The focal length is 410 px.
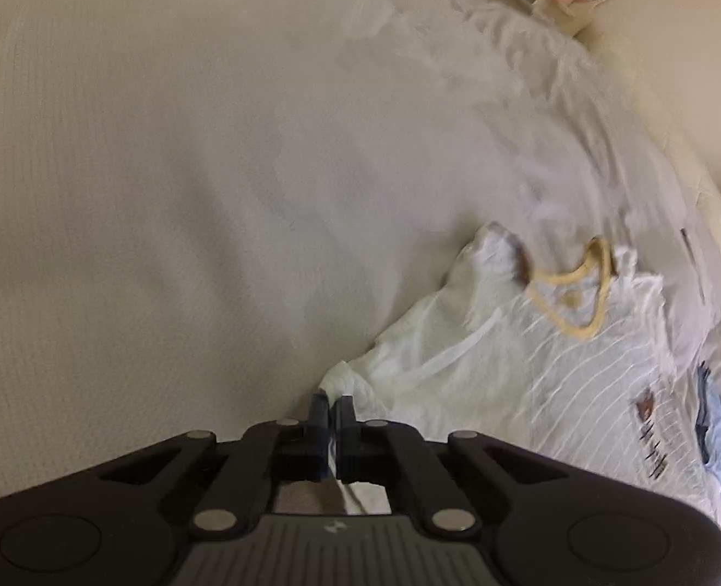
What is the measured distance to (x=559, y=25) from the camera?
1330 mm

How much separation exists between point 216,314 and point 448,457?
12.3 cm

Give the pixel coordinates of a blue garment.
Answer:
[719, 426]

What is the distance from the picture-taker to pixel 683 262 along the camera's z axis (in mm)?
618

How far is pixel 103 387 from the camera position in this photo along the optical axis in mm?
131

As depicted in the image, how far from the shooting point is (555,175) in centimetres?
51.7

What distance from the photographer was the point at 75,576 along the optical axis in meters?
0.037

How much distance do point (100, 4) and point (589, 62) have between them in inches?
54.74

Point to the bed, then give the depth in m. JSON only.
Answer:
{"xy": [152, 202], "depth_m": 0.179}

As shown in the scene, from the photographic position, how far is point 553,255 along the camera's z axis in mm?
408

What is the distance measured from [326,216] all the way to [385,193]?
0.063m

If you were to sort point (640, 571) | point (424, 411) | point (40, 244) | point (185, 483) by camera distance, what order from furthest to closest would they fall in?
point (424, 411)
point (40, 244)
point (185, 483)
point (640, 571)

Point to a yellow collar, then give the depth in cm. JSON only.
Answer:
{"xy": [588, 306], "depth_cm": 40.7}

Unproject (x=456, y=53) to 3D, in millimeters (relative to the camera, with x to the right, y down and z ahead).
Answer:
(158, -388, 566)

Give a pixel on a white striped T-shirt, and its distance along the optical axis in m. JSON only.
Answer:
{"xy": [534, 355], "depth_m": 0.302}

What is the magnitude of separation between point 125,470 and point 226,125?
0.215 meters

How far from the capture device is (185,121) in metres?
0.213

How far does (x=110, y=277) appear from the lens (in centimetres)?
15.1

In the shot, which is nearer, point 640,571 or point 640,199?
point 640,571

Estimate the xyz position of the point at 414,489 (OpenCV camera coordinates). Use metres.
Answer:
(0.010, 0.036, 0.069)

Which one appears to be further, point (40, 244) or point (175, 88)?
point (175, 88)
